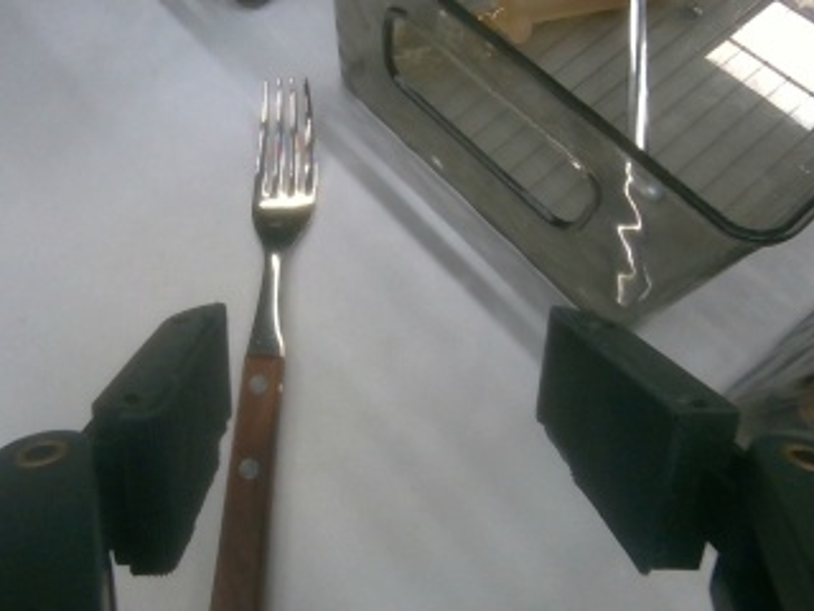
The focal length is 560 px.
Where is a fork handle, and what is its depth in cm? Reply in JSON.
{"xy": [248, 502], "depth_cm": 16.8}
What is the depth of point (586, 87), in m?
0.218
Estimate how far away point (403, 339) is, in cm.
19.2
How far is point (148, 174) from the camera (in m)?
0.221
